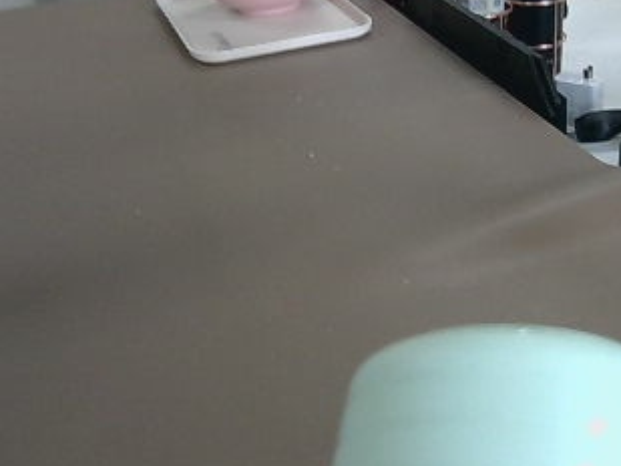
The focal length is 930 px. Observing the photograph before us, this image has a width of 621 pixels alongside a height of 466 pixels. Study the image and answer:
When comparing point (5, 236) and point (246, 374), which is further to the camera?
point (5, 236)

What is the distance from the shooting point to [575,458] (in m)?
0.129

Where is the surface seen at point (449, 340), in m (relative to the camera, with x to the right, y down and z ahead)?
(0.022, 0.017, 0.150)

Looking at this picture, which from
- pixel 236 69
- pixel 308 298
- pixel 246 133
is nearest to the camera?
pixel 308 298

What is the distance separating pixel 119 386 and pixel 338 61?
0.556 meters

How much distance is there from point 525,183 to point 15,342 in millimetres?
390

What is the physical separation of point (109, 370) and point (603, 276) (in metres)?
0.319

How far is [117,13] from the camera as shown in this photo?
1.280 m

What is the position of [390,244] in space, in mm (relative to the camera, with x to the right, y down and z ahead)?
(58, 8, 673)

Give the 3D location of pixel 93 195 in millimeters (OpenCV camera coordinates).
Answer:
(-178, -32, 793)

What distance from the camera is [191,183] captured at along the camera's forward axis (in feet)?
2.615

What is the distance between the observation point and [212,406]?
542 millimetres

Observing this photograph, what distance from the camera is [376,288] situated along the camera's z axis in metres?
0.626

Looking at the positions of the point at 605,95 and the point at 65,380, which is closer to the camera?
the point at 65,380

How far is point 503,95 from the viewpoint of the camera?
895 millimetres

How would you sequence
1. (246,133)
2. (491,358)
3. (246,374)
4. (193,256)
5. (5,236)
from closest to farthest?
(491,358)
(246,374)
(193,256)
(5,236)
(246,133)

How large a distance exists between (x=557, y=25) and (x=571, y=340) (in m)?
1.063

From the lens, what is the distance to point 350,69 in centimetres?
99.9

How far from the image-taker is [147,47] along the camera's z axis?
1.134 m

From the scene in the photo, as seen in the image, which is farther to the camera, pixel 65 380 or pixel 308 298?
pixel 308 298

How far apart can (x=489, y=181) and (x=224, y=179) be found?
0.223m

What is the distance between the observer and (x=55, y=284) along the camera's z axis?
0.678 metres

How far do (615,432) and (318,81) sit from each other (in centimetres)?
86.6
